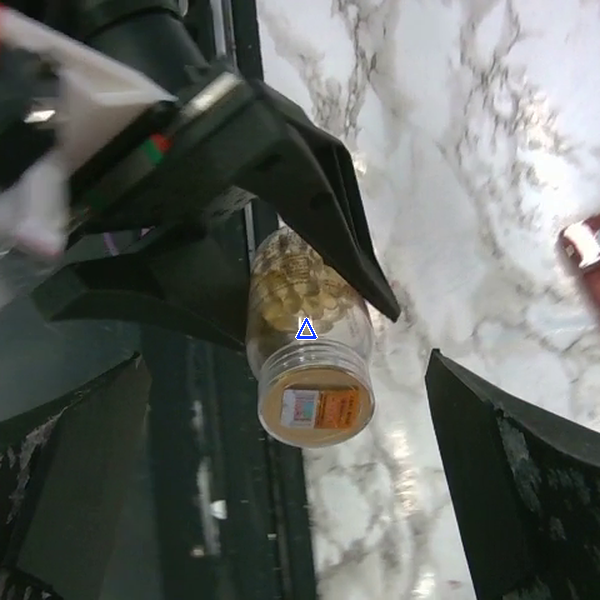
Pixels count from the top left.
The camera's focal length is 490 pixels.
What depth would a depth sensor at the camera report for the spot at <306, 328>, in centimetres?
From where the picture was taken, the spot at <306, 328> is about 17 cm away.
